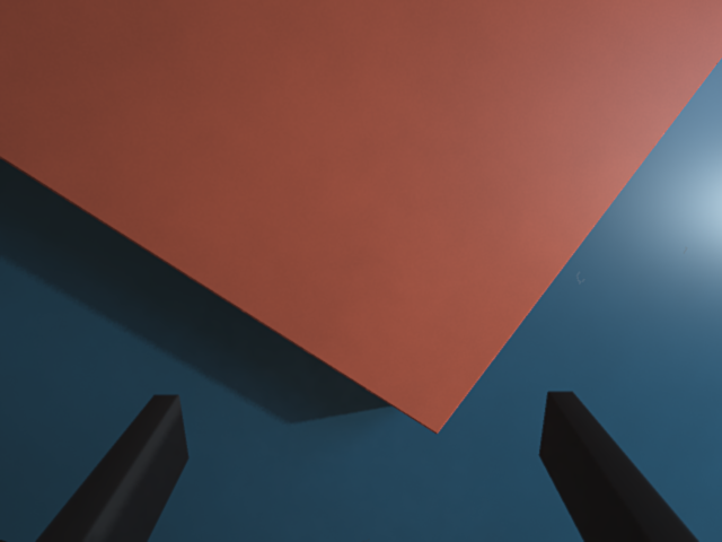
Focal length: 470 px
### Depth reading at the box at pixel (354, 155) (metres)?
The depth is 0.151m.

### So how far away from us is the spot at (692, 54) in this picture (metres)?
About 0.163m from the camera.

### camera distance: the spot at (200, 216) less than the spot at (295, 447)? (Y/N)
Y

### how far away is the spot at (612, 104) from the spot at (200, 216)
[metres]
0.143m or so.

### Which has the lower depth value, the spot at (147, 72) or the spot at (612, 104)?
The spot at (147, 72) is in front.

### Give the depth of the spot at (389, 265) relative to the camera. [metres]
It's roughly 0.160m from the lens.

